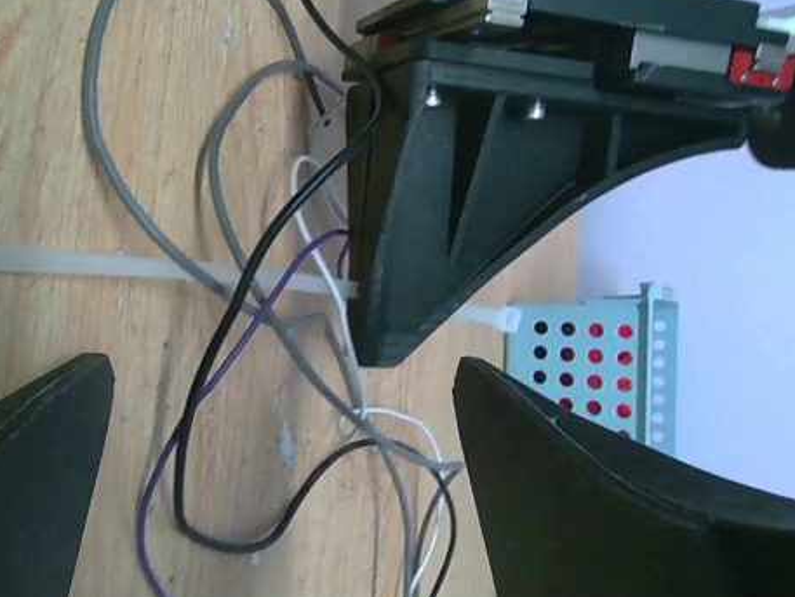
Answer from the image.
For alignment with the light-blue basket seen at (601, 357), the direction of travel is right.
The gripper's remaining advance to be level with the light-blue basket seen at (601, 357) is 14.1 centimeters.
